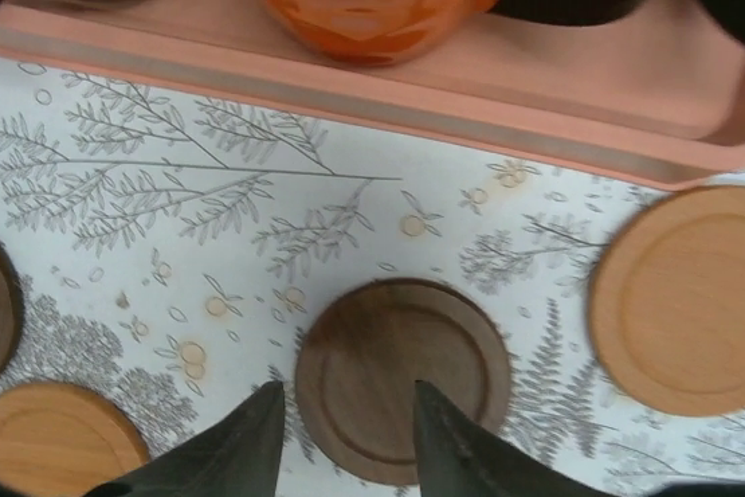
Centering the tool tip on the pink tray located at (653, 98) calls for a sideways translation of 4.0 inches right.
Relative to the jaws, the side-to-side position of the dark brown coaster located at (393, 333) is 0.7 inches right.
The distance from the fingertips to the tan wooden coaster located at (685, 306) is 5.6 inches.
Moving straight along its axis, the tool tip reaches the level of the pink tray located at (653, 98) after 3.6 inches.
